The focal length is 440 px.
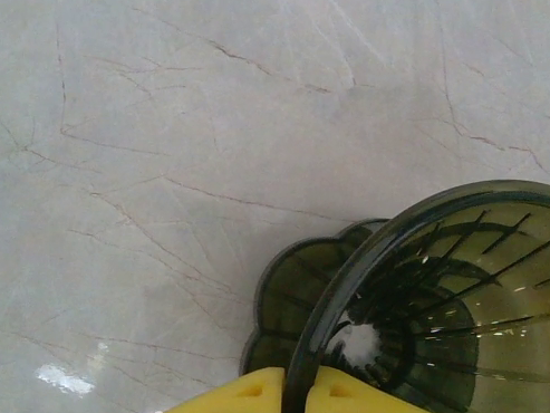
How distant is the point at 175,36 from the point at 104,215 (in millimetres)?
71

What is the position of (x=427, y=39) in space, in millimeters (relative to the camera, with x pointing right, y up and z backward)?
(62, 68, -179)

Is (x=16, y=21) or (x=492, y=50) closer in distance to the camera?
(x=16, y=21)

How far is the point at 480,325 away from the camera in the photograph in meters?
0.142

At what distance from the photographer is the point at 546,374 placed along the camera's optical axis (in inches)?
5.01

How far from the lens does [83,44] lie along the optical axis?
0.161m

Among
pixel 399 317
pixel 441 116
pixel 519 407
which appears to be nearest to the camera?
pixel 519 407

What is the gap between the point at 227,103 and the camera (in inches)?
6.59

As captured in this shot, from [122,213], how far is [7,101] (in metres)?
0.055

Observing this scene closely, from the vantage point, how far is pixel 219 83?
167 millimetres

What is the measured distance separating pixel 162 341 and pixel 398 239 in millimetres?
109

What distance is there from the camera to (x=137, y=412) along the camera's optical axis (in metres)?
0.158

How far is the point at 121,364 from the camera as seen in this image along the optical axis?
0.519 feet

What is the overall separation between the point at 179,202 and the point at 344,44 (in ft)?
0.293

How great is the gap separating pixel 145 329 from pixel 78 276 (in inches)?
1.20

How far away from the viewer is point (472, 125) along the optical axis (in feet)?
0.592

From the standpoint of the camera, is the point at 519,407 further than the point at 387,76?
No

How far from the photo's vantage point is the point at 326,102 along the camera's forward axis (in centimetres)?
17.3

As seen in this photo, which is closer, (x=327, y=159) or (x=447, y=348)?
(x=447, y=348)

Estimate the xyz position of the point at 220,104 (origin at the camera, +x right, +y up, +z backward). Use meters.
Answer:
(-0.020, 0.038, -0.167)

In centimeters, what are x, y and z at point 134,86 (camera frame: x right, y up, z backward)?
(-5.1, 4.4, -16.3)

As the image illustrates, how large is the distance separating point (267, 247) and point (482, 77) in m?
0.114

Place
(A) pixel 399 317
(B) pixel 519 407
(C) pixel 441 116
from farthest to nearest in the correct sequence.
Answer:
(C) pixel 441 116
(A) pixel 399 317
(B) pixel 519 407
